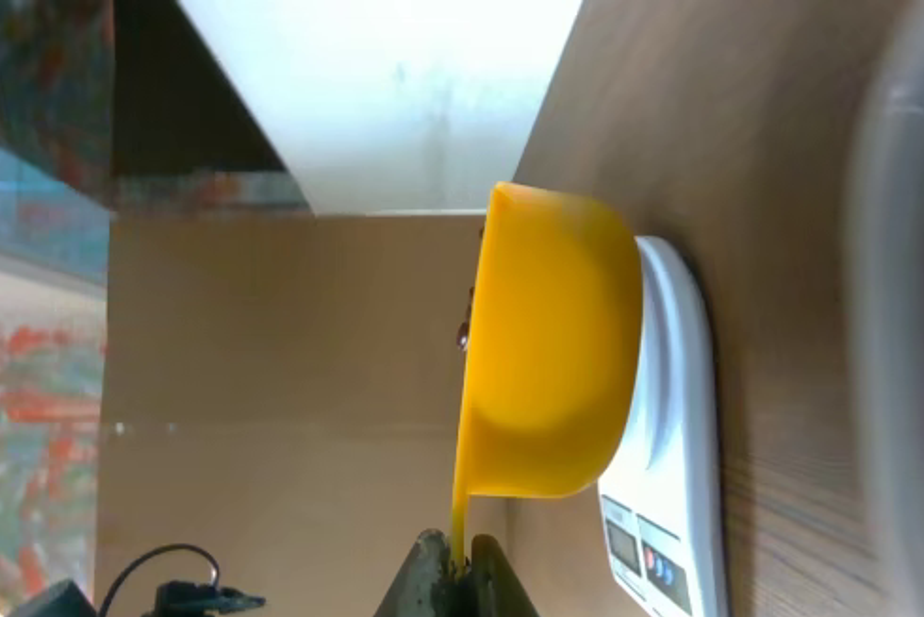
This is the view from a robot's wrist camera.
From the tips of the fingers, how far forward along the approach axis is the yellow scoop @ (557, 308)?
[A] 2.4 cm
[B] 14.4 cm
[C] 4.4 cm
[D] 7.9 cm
A

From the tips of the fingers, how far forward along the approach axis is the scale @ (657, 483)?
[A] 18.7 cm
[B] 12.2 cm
A

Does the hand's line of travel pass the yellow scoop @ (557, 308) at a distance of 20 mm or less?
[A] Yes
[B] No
B

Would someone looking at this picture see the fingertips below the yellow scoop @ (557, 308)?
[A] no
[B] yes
B

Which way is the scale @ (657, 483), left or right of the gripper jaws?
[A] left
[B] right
B

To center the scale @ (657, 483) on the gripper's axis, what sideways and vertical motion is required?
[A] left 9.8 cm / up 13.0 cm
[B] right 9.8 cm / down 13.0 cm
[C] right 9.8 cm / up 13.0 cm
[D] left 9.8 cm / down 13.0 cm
B

